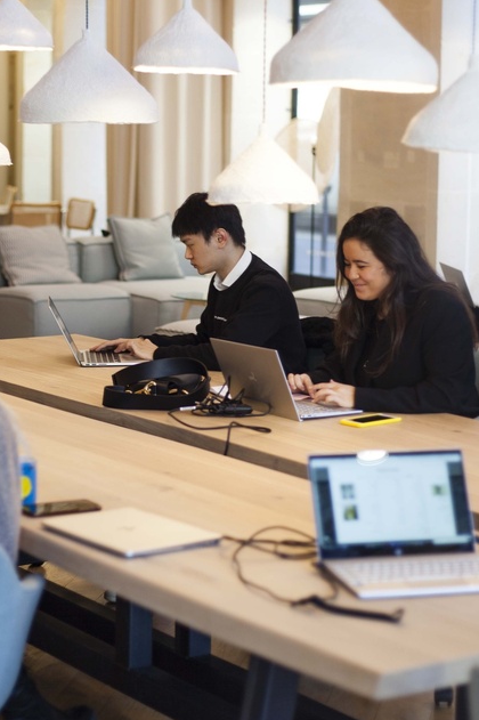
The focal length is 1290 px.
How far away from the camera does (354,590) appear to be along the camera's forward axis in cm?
212

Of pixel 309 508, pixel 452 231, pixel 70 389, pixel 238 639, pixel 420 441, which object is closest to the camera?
pixel 238 639

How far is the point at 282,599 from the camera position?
6.89 ft

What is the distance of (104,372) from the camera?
4311 mm

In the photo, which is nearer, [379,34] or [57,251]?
[379,34]

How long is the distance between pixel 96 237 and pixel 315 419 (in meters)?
6.45

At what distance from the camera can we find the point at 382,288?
3.86 metres

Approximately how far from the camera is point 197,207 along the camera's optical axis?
4315mm

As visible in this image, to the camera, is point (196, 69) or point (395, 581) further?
point (196, 69)

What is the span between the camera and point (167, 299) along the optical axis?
8.94m

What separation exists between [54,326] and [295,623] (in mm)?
6783

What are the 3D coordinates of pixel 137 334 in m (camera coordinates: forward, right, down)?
(9.12, -0.72, -0.18)

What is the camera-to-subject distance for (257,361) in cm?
363

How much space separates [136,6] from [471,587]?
906 centimetres

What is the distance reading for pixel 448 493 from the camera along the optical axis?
2.35 m

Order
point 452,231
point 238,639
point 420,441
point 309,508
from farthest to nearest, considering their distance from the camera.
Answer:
point 452,231 > point 420,441 > point 309,508 > point 238,639

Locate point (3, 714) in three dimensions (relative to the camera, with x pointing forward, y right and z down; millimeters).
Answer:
(2821, -515, 776)

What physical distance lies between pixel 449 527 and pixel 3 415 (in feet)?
2.72

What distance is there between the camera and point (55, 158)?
46.0ft

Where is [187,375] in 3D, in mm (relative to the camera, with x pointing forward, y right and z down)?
(3812, -154, 47)

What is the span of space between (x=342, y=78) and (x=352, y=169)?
21.4ft

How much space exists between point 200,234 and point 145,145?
20.8ft

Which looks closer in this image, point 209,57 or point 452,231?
point 209,57
